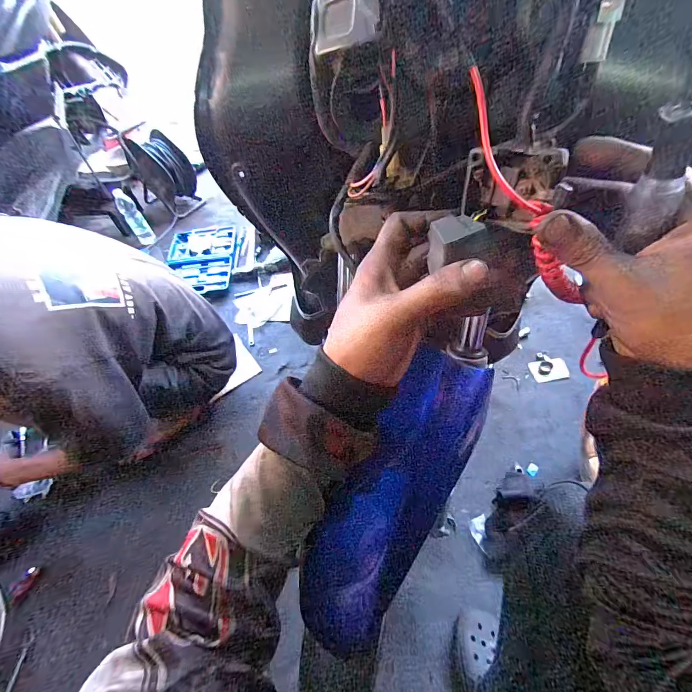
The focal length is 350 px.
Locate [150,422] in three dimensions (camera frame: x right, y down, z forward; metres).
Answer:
(-0.425, 0.166, 0.767)

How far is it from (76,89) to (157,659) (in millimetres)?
1707

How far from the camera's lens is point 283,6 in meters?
0.276

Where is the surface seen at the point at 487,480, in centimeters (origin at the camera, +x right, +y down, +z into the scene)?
(33.0, 31.3, 82.1)

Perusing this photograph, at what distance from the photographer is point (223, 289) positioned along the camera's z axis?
1.274 m

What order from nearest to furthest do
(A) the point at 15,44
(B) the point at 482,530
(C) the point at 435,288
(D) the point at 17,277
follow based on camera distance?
1. (C) the point at 435,288
2. (D) the point at 17,277
3. (B) the point at 482,530
4. (A) the point at 15,44

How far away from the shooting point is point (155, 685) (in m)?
0.221

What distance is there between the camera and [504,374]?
40.62 inches

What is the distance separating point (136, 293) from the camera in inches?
25.53

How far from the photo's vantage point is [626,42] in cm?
22.5

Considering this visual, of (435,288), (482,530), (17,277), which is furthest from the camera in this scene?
(482,530)

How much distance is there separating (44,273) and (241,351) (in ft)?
1.892

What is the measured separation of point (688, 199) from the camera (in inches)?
7.84

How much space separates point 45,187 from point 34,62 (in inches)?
13.95

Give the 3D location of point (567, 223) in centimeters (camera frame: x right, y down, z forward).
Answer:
(12.6, -6.9, 20.1)

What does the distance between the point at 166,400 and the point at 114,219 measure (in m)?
1.089

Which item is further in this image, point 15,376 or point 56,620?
point 56,620

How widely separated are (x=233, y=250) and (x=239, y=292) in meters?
0.230

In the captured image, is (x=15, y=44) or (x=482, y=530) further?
(x=15, y=44)

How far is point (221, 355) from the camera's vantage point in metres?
0.864

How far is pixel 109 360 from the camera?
63.3 centimetres

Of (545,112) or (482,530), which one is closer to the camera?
(545,112)

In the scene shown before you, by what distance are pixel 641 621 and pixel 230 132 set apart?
507 mm
